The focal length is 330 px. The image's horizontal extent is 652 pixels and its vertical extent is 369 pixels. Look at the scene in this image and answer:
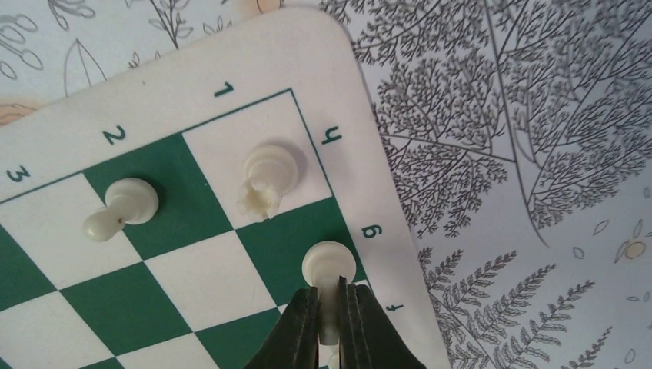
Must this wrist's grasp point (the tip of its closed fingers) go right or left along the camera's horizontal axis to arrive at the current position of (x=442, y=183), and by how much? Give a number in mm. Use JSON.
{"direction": "right", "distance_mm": 38}

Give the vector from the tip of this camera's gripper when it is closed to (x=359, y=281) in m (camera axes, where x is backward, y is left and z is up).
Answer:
(-0.031, -0.010, -0.002)

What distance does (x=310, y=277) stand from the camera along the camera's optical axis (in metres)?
0.112

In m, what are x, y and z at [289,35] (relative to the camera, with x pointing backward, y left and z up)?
(-0.094, 0.011, 0.043)

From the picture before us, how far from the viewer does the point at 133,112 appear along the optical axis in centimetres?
10.1

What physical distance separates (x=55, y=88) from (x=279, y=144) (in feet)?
0.226

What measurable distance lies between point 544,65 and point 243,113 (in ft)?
0.306

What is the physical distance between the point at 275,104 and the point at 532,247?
107mm

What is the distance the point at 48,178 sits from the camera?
10.8 cm

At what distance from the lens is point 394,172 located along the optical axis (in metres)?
0.111

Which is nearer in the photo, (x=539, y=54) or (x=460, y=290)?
(x=539, y=54)

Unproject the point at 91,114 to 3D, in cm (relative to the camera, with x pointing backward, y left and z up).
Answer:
(-10.1, 7.3, 2.2)

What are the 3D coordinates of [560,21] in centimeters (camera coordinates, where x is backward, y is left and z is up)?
(-9.5, -6.8, 4.8)

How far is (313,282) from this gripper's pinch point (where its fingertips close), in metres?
0.015

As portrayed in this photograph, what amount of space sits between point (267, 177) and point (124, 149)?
50 mm

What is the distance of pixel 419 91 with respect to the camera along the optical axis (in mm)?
101

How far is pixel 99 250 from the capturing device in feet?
0.387

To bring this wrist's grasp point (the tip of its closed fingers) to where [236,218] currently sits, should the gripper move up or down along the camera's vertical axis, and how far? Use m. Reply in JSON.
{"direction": "up", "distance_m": 0.023}

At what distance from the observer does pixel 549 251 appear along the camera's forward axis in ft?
0.409

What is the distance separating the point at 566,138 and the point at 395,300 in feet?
0.271

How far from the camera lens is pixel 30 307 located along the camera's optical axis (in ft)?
0.416

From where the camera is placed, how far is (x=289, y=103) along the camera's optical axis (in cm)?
10.1

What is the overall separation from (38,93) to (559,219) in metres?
0.178

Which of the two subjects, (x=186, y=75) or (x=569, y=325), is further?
(x=569, y=325)

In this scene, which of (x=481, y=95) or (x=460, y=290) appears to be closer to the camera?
(x=481, y=95)
